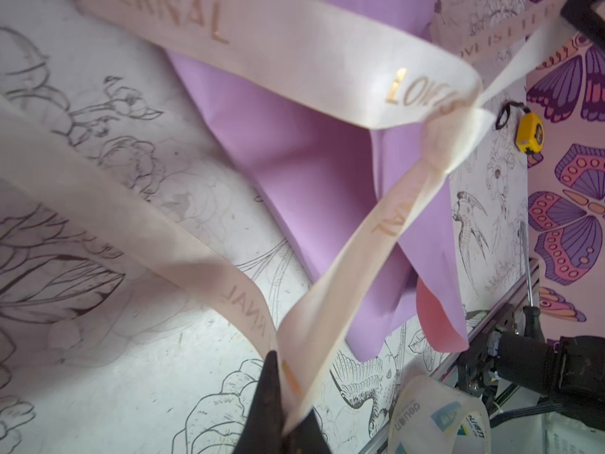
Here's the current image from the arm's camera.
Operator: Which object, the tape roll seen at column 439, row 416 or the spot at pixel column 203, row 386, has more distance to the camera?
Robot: The tape roll seen at column 439, row 416, by depth.
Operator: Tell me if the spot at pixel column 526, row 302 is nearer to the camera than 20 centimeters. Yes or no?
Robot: no
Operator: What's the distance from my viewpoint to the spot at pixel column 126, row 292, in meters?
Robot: I'd estimate 0.116 meters.
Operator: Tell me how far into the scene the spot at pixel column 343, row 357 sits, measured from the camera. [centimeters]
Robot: 21.6 centimeters.
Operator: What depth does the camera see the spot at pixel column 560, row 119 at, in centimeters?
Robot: About 53.7 centimeters from the camera.
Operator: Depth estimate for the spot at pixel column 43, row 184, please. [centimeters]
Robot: The camera is 9.4 centimeters from the spot at pixel column 43, row 184.
